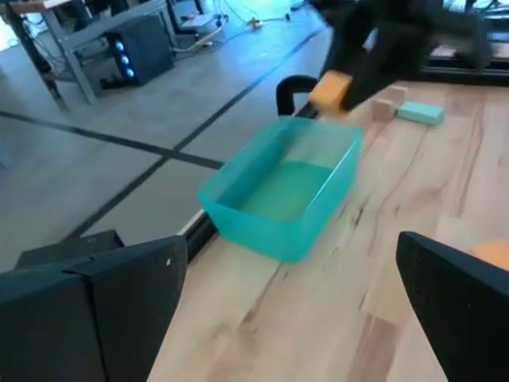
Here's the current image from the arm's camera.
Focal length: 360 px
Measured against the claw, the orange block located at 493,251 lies right.
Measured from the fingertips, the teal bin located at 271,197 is 14.0 inches away.
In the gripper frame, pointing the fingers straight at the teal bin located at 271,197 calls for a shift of 0.2 inches right and 4.5 inches down.
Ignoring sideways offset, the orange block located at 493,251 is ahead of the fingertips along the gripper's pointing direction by 7.0 inches.
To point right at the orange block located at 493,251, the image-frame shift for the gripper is down.
